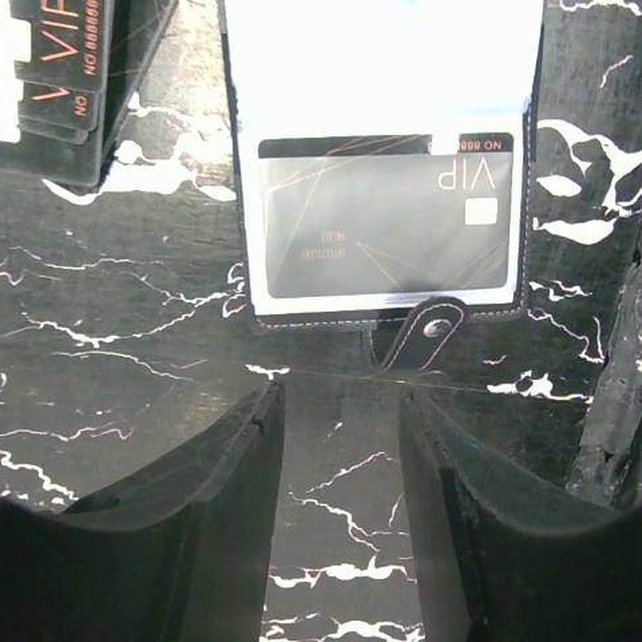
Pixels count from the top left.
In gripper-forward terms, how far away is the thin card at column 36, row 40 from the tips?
Approximately 90 millimetres.
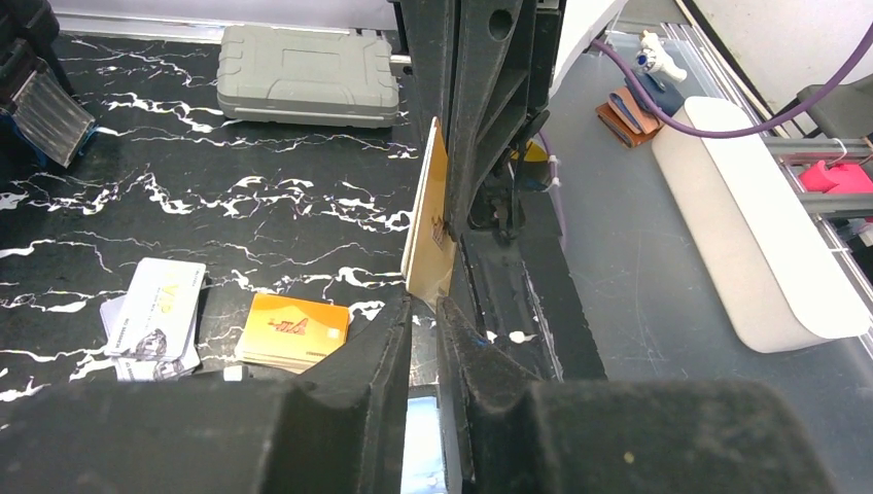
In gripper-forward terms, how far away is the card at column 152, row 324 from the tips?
Approximately 106 millimetres.
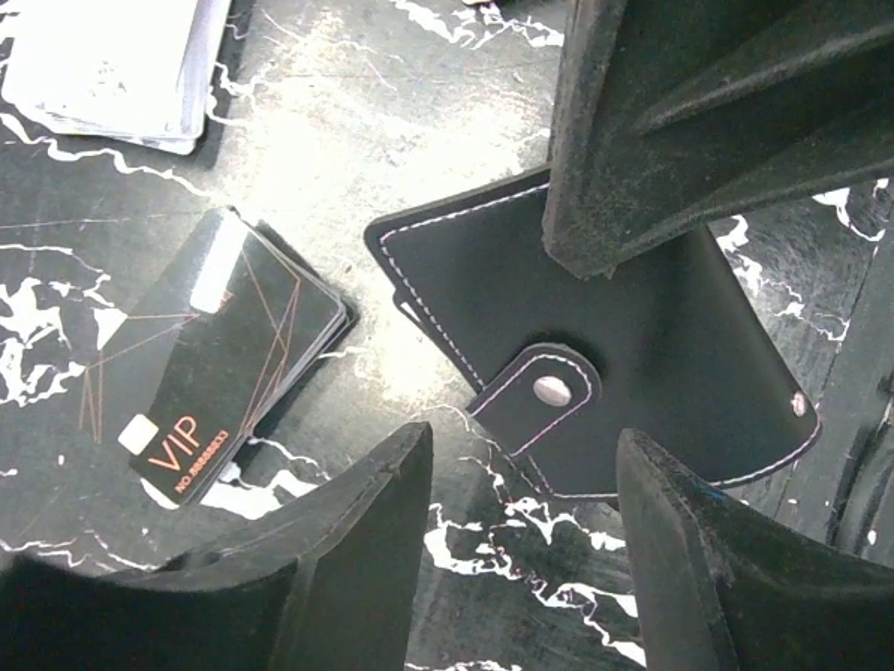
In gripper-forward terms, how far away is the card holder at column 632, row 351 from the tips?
Approximately 14 millimetres.
